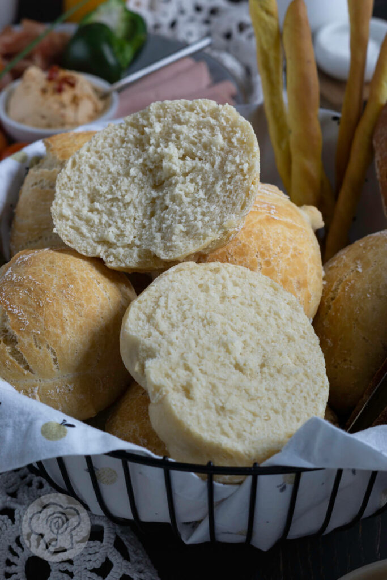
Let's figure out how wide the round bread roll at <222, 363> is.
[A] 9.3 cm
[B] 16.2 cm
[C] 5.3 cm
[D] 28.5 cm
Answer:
A
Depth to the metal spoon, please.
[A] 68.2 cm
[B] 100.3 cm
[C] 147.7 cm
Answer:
A
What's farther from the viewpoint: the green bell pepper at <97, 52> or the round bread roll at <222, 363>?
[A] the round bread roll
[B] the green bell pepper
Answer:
B
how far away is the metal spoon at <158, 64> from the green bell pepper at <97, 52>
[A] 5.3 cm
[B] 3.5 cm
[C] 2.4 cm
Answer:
A
